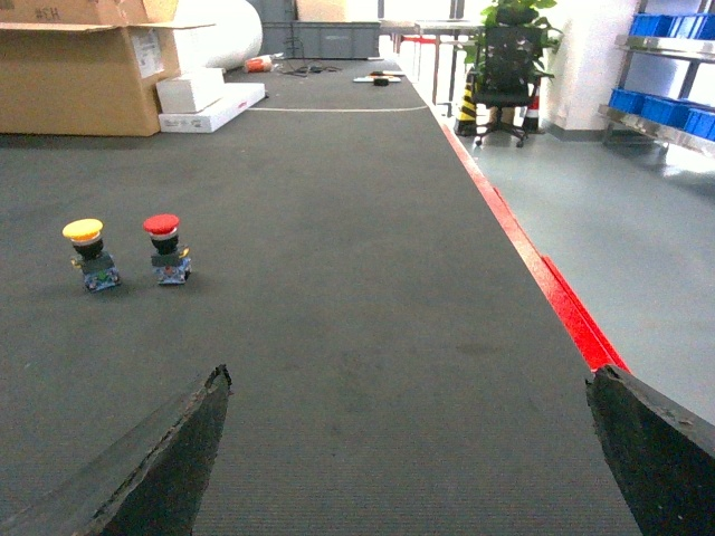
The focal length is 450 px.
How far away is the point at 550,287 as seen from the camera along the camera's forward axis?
0.541 m

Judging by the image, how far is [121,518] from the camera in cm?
6.3

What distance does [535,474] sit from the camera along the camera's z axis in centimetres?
32.3

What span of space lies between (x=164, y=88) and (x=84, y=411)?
38.83 inches

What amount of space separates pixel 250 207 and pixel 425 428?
51.7 centimetres

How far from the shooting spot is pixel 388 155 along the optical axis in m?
1.009

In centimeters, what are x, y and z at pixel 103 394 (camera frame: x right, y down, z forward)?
(-22.3, 10.0, 38.2)

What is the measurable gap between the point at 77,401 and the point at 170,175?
0.610m

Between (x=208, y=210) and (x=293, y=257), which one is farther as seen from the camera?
(x=208, y=210)

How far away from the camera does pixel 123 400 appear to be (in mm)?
377

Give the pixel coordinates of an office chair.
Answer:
(506, 84)

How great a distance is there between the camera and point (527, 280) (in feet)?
1.812

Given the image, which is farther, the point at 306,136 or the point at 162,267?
the point at 306,136

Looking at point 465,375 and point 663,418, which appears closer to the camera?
point 663,418

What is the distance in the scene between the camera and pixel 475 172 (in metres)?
0.912

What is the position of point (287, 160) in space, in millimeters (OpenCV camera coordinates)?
(-168, -255, 972)

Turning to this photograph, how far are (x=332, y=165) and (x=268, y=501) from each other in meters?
0.748

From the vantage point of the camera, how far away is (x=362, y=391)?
0.388 m
